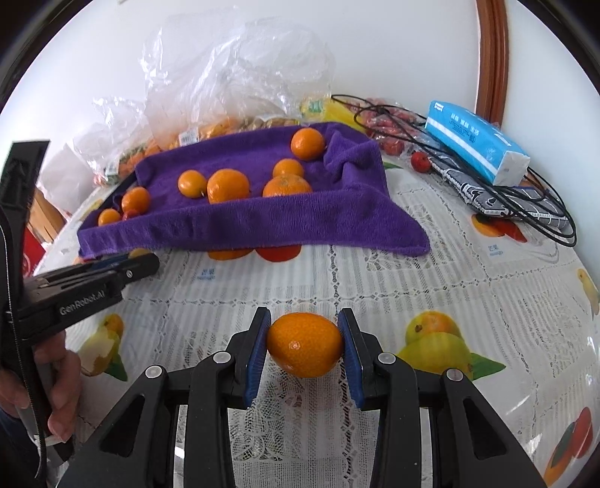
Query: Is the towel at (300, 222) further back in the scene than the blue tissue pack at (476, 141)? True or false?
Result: False
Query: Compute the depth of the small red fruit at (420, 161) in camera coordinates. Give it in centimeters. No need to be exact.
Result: About 25 centimeters
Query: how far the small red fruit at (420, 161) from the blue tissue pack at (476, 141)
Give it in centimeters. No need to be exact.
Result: About 9 centimeters
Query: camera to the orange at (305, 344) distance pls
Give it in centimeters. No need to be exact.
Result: About 9 centimeters
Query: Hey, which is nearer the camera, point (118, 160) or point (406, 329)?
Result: Point (406, 329)
